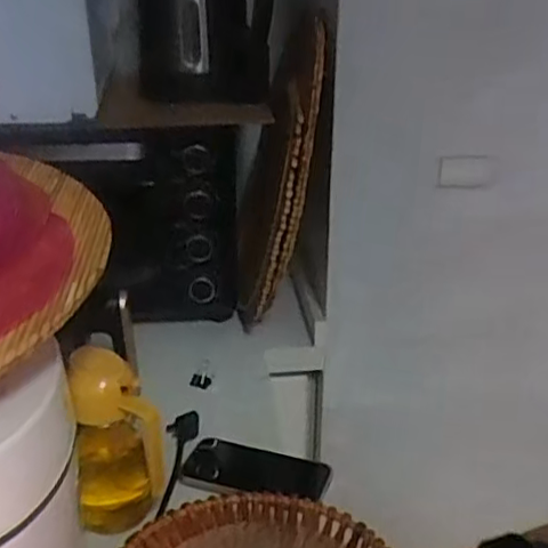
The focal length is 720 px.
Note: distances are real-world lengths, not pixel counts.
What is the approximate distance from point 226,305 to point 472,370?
0.406 m

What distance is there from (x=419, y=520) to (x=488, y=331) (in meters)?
0.375

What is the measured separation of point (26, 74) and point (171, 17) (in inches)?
9.95

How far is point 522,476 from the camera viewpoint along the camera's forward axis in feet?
4.060

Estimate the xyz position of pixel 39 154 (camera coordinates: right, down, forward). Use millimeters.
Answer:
(-300, -153, 922)

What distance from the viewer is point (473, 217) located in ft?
3.106

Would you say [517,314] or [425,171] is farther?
[517,314]

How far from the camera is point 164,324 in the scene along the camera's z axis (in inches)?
44.44

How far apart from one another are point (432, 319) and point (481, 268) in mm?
112

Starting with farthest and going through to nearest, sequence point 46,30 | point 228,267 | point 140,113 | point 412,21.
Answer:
point 140,113 → point 228,267 → point 46,30 → point 412,21

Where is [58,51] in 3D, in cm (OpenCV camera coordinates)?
(-24.3, -25.0, 81.4)

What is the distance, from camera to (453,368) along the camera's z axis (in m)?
1.130

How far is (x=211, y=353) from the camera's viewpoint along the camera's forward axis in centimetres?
111.7

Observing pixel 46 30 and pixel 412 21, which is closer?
pixel 412 21

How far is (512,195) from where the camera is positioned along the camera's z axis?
3.269 feet

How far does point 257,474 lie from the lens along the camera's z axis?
3.894 ft

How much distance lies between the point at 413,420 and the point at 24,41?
0.807 m

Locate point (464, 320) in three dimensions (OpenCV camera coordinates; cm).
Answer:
(28.8, 7.0, 107.8)

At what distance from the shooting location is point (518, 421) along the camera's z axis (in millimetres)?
1197

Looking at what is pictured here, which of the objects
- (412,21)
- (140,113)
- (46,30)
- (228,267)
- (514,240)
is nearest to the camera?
(412,21)

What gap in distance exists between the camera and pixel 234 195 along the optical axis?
3.444 feet

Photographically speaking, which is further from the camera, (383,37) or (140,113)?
(140,113)

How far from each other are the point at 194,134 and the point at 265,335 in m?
0.325
